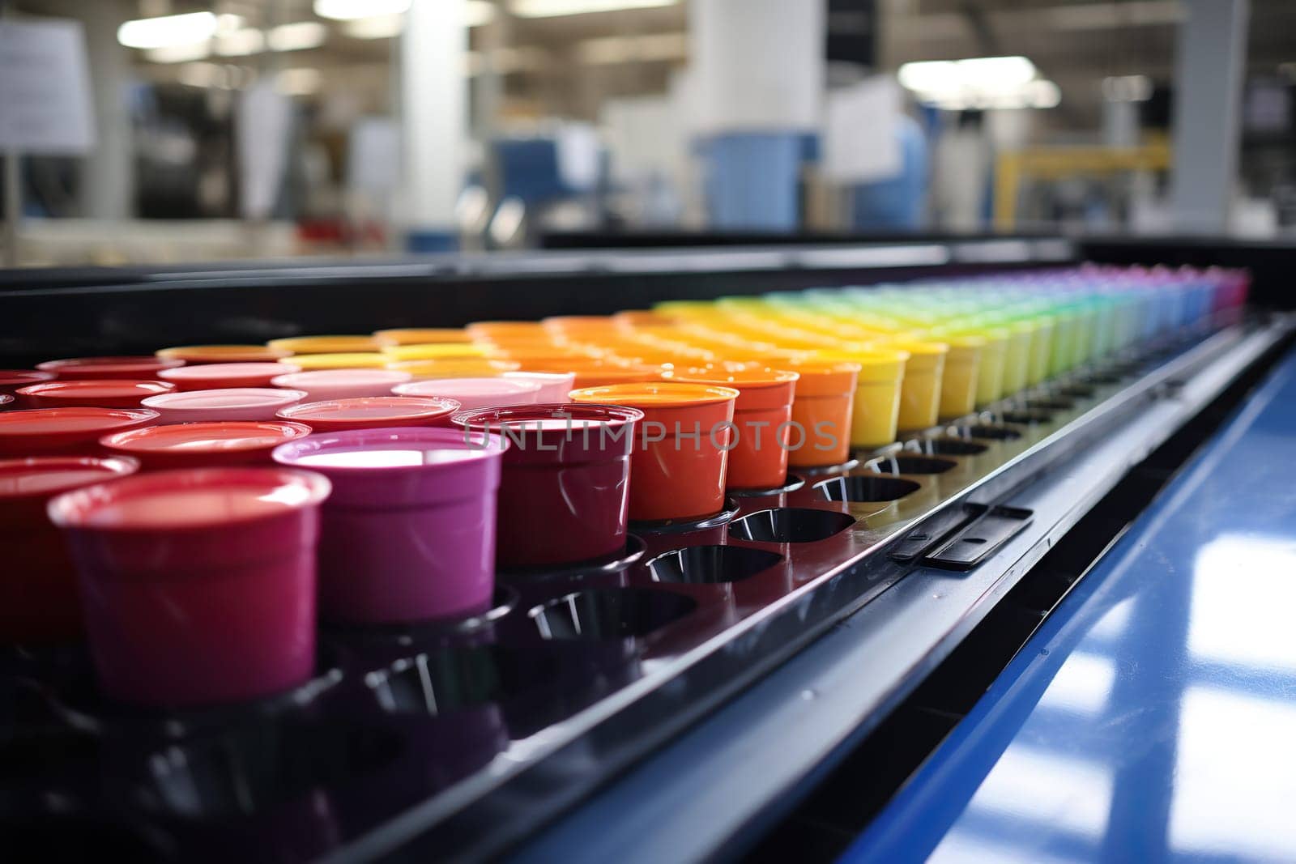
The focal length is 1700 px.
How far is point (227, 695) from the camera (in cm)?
41.7
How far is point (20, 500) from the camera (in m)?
0.439
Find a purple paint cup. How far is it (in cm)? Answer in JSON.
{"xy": [403, 522], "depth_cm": 45.4}
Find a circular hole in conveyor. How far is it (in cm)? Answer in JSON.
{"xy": [609, 613], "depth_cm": 51.7}
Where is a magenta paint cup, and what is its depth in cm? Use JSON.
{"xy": [196, 580], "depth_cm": 40.2}
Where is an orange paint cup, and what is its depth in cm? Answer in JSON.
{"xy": [674, 446], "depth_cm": 56.9}
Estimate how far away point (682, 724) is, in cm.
43.3
